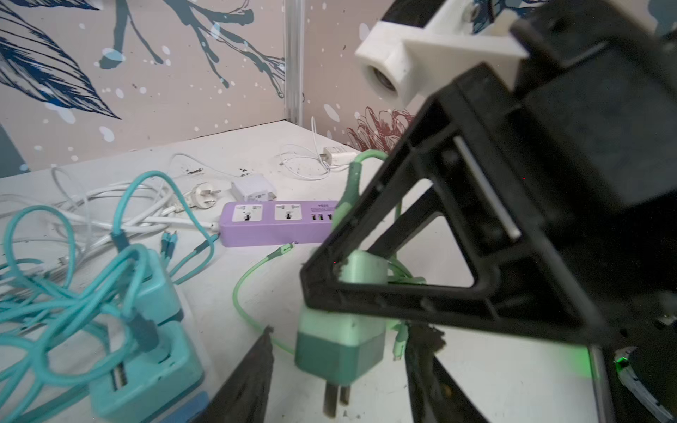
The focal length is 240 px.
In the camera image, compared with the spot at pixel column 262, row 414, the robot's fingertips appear higher.
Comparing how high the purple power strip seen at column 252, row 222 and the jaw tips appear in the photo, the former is higher.
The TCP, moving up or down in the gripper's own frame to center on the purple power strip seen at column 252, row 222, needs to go 5.7 centimetres down.
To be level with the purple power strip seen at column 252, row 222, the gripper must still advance 18.8 centimetres.
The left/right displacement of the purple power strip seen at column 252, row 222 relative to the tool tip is 9.9 centimetres to the left.
